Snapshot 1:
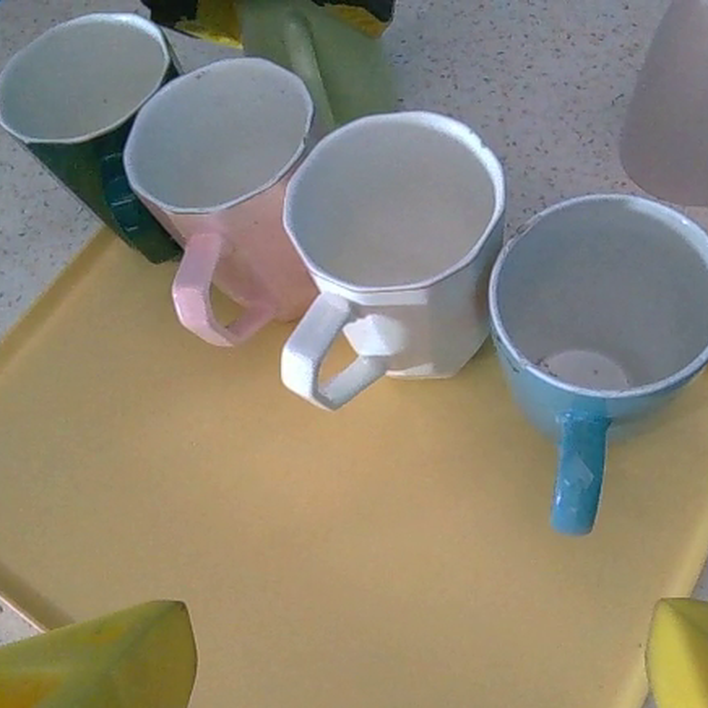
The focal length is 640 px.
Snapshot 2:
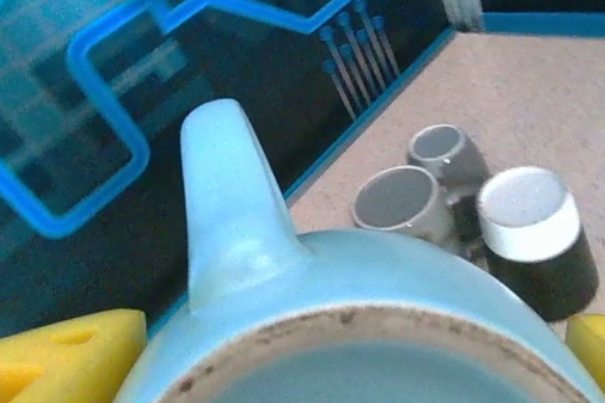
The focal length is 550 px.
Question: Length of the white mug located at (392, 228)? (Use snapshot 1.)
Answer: 4.4 in

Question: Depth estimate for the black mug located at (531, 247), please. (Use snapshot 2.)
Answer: 15.5 in

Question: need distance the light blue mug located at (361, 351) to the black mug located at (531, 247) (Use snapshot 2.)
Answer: 14.6 in

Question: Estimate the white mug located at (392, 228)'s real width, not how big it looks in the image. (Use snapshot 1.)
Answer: 2.7 in

